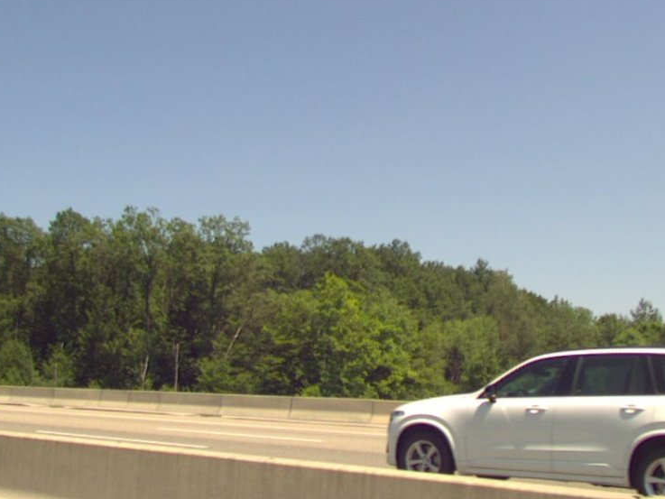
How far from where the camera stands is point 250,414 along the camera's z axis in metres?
31.9

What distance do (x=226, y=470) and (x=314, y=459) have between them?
2870 millimetres

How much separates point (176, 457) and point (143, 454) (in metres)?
0.99

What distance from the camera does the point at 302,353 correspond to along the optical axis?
78.7 meters

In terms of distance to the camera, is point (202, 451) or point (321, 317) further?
point (321, 317)

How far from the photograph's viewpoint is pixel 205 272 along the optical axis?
3130 inches

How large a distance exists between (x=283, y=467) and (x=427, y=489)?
3.26 metres

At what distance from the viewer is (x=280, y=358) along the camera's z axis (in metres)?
78.9

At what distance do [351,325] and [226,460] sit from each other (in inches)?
2150

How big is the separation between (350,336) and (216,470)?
55079 mm

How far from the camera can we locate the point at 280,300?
259 ft

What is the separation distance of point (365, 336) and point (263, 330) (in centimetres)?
881

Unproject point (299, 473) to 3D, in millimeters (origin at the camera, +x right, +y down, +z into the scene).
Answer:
(-503, 3122, 12730)

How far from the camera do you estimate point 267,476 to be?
12120 mm

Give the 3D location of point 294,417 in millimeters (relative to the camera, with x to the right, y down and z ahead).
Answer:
(-1351, 5607, 30602)

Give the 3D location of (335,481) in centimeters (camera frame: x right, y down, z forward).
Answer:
(2, 296, 1163)

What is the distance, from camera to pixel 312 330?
7707 cm

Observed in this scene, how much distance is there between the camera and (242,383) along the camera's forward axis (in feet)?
253

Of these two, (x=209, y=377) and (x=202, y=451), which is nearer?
(x=202, y=451)

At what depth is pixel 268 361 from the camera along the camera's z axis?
76.5m
